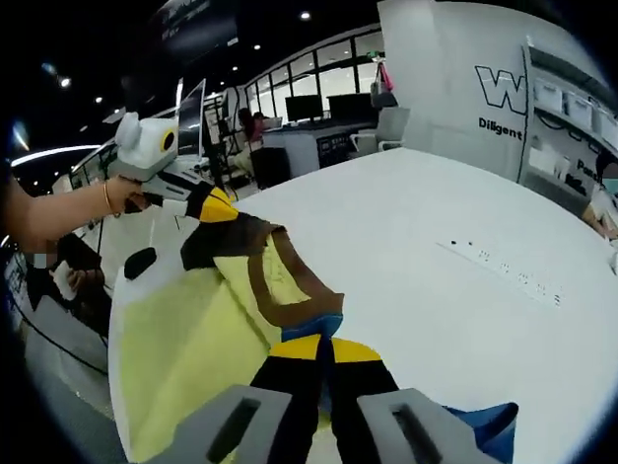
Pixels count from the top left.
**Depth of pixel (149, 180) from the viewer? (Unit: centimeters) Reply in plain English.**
I'd estimate 19 cm.

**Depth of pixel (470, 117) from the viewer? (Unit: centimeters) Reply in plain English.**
I'd estimate 149 cm.

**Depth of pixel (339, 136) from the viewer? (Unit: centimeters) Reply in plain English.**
I'd estimate 205 cm.

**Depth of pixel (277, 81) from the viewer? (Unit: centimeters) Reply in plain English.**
I'd estimate 427 cm.

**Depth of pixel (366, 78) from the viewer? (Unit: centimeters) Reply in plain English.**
I'd estimate 267 cm.

